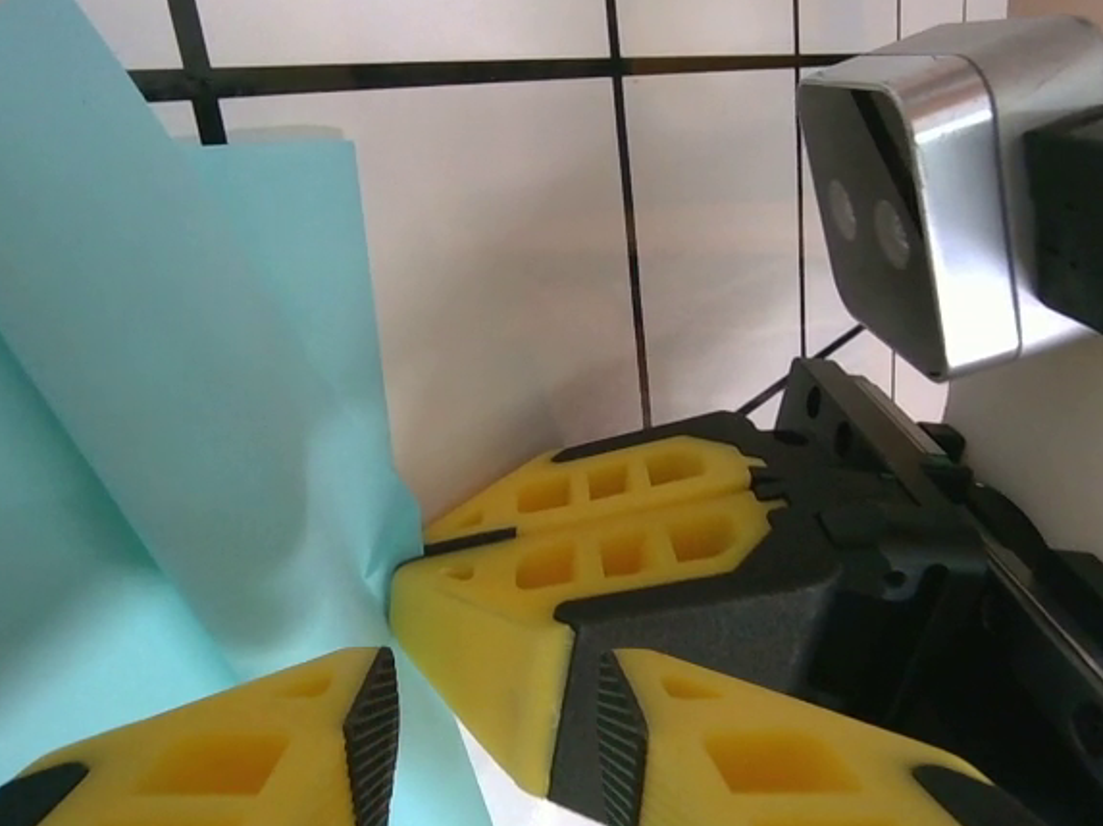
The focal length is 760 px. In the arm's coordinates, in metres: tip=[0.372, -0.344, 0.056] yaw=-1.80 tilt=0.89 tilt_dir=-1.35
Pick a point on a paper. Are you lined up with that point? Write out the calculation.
Paper: at (106, 476)
Spot straight below the gripper: (315, 603)
Gap right in the picture ≈ -0.029 m
Gap up in the picture ≈ 0.024 m
Picture right, in the arm's axes = (cos(yaw), sin(yaw)) = (cos(-1.80), sin(-1.80)) = (-0.227, -0.974)
Picture up, in the arm's axes = (-sin(yaw), cos(yaw)) = (0.974, -0.227)
Move = gap right × picture right + gap up × picture up = -0.029 × (-0.227, -0.974) + 0.024 × (0.974, -0.227) = (0.030, 0.023) m
Target = tip + move = (0.372, -0.344) + (0.030, 0.023) = (0.402, -0.321) m
Length of the move = √(0.030² + 0.023²) = 0.038 m
Lined up (within 0.02 m)? 0.038 ≥ 0.02, so no
